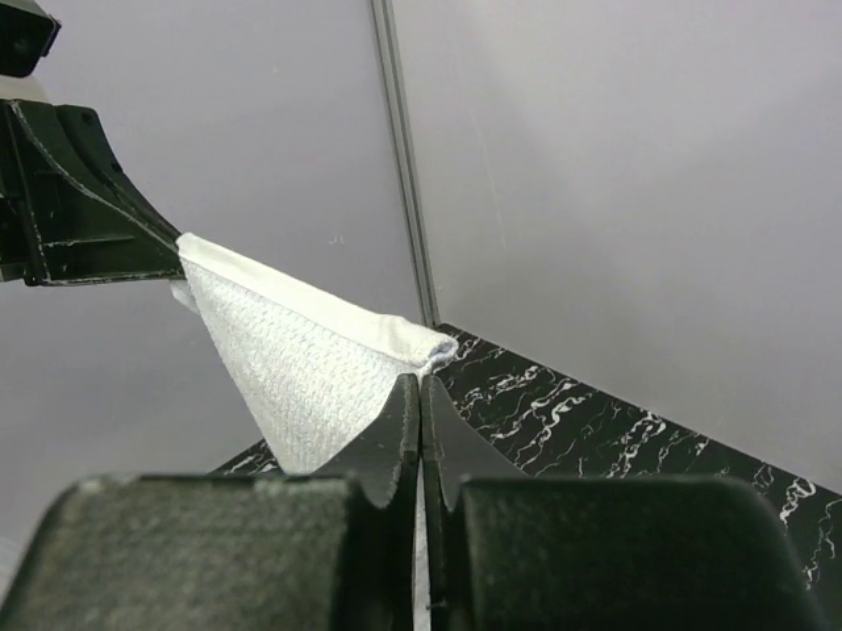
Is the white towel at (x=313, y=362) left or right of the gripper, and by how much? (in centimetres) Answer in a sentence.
The left/right displacement of the white towel relative to the tool tip is 3.9cm to the left.
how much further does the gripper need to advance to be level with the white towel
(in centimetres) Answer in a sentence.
Depth-wise, along the approach, the white towel lies in front of the fingers by 2.8cm.
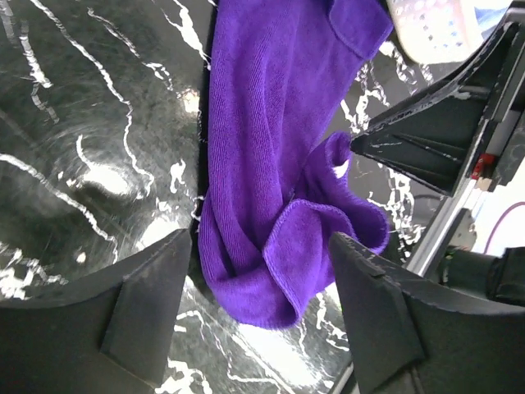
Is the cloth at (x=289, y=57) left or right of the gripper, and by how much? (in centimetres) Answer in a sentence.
The left/right displacement of the cloth at (x=289, y=57) relative to the tool tip is 2.1cm to the right.
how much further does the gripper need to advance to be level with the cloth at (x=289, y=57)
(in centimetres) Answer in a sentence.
Depth-wise, along the approach, the cloth at (x=289, y=57) lies in front of the fingers by 17.4cm.
